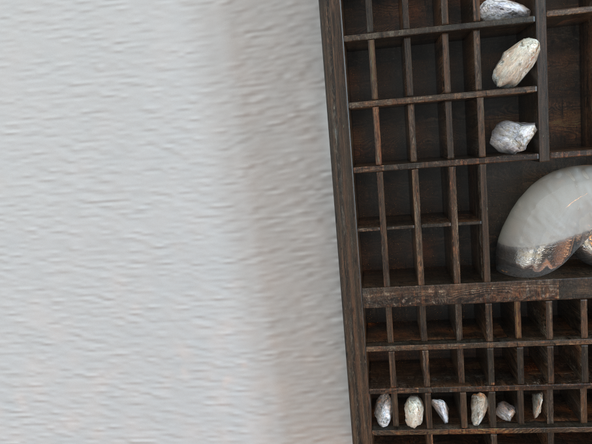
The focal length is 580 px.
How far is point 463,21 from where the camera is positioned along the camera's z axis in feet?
1.32

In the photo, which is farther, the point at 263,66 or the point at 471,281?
the point at 263,66

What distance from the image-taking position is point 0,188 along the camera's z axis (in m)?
0.50

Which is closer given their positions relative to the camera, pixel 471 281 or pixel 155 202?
pixel 471 281

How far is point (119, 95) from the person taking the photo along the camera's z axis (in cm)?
48

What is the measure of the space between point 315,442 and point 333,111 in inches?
10.9

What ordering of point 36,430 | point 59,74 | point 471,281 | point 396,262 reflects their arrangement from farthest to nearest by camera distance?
point 36,430
point 59,74
point 396,262
point 471,281

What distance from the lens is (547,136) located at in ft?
1.21

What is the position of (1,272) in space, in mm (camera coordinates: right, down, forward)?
(-256, 44, 507)

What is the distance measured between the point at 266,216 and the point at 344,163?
0.11 m

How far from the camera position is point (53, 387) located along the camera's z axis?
0.51m

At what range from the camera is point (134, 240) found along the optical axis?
19.2 inches

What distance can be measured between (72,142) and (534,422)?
42 cm

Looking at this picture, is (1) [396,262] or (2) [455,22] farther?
(1) [396,262]

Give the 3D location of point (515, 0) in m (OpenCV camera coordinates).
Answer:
(0.15, -0.16, 0.40)

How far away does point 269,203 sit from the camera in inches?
18.4

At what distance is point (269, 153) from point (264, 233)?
6 cm

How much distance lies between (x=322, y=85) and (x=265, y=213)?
0.11 meters

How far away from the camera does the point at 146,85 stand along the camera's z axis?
472mm

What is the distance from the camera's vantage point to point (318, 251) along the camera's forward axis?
1.53 ft

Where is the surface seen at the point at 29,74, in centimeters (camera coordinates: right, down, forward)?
(-22, -12, 48)

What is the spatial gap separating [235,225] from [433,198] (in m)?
0.16

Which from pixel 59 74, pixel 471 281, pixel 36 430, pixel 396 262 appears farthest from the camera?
pixel 36 430
